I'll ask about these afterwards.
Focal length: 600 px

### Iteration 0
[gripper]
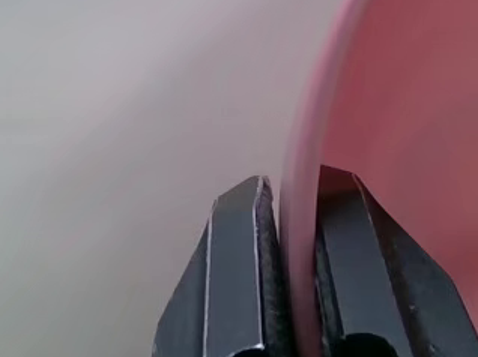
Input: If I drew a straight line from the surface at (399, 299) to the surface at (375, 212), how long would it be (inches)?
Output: 0.5 inches.
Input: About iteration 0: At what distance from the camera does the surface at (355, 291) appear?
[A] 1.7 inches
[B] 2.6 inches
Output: B

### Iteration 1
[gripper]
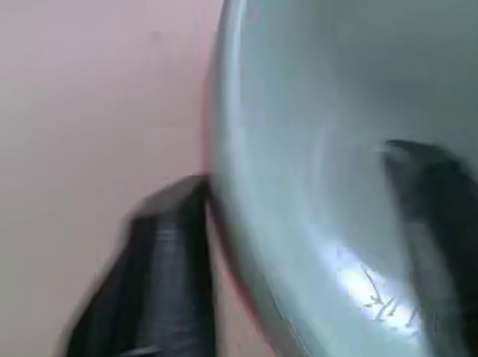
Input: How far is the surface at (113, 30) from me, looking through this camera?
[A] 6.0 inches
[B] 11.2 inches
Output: A
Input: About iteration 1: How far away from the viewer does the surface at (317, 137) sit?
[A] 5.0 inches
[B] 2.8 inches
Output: A
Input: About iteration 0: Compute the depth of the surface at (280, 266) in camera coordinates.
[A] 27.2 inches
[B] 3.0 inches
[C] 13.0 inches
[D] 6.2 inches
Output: B
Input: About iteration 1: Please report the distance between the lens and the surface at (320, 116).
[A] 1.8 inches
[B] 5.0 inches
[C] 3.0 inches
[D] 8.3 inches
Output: B
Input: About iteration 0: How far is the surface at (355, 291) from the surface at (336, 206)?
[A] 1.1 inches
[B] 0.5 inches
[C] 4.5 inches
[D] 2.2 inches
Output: B
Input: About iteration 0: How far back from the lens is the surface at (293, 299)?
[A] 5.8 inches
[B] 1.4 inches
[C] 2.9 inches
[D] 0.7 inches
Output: C
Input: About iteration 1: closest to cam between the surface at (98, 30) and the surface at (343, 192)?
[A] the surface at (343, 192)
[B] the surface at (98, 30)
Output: A
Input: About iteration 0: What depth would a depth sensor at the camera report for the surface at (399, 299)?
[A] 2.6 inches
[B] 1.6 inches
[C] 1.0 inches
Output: A
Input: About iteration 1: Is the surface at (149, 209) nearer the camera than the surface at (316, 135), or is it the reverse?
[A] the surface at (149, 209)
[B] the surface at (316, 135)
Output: A
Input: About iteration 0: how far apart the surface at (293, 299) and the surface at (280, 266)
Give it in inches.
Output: 0.2 inches.
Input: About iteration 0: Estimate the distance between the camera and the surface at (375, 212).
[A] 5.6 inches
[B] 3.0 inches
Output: B
